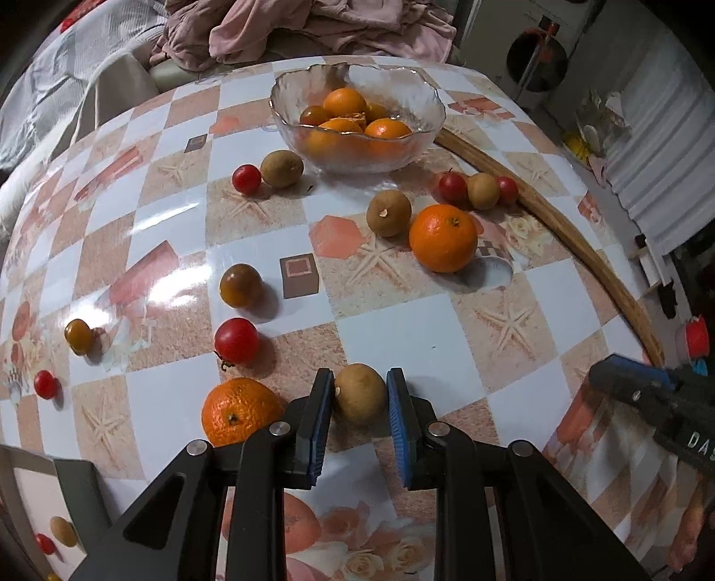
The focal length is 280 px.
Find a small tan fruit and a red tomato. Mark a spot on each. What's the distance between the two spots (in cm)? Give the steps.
Small tan fruit: pixel (388, 214), depth ≈ 14.4 cm
Red tomato: pixel (246, 178), depth ≈ 15.3 cm
Offset in the image plane ≈ 9.3 cm
Depth offset = 15.3 - 14.4 = 0.9 cm
Distance = sqrt(offset in the image plane^2 + depth offset^2) = sqrt(9.3^2 + 0.9^2) = 9.3 cm
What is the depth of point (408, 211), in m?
0.148
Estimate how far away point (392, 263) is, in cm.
15.6
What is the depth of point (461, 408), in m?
0.130
